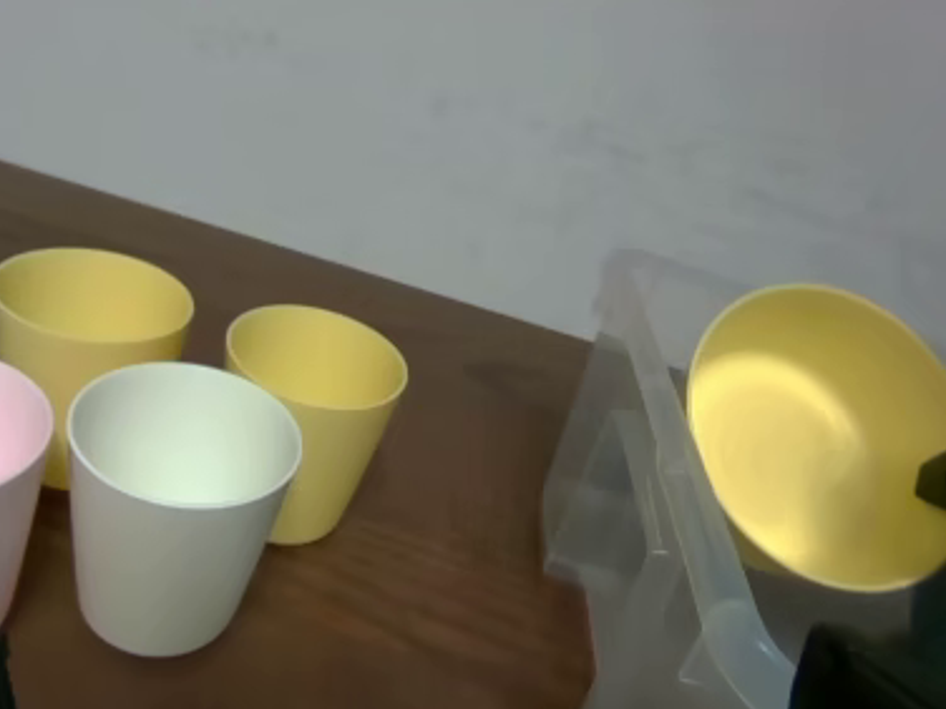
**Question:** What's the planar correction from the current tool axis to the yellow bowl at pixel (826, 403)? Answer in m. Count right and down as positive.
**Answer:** 0.184, 0.086

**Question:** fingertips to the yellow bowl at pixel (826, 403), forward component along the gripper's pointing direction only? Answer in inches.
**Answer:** 9.1

